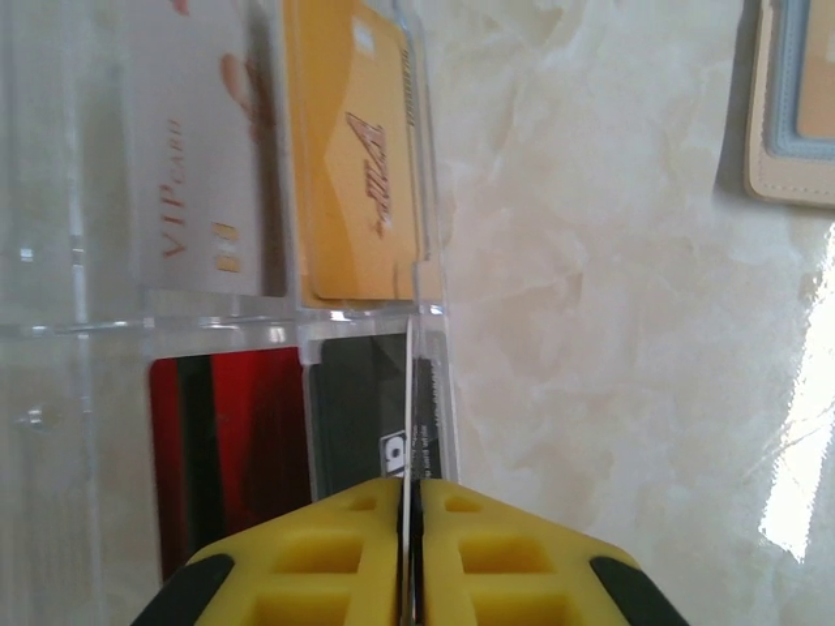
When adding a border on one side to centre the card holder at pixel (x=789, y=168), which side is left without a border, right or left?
Left.

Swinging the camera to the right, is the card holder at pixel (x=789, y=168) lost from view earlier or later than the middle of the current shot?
Later.

